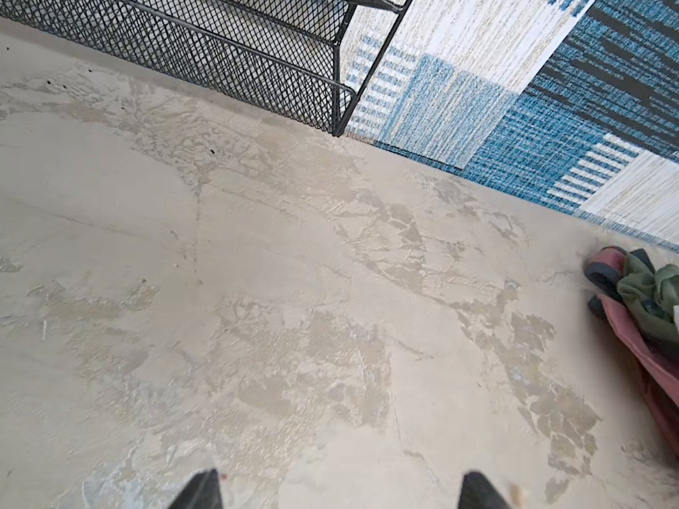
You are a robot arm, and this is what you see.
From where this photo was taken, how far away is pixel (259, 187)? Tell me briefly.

It's 0.389 m away.

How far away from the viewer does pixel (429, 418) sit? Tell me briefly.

0.331 m from the camera.

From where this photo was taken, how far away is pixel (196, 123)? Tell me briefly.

0.400 m from the camera.

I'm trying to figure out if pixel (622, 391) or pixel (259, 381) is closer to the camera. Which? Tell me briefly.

Pixel (259, 381) sits closer.

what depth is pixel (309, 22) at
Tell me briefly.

I'd say 0.393 m.

